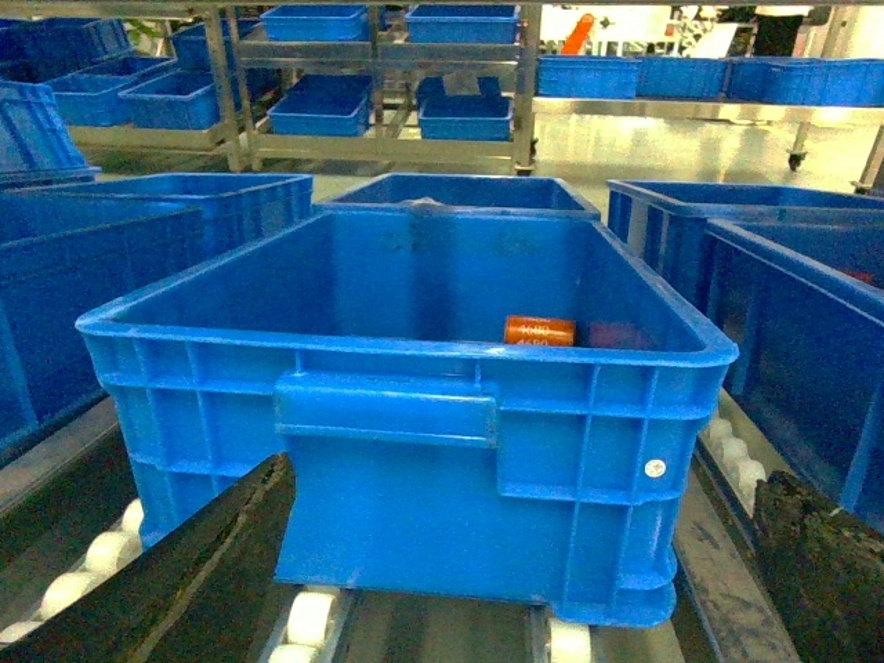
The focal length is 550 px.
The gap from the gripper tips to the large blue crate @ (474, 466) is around 18.3 centimetres.
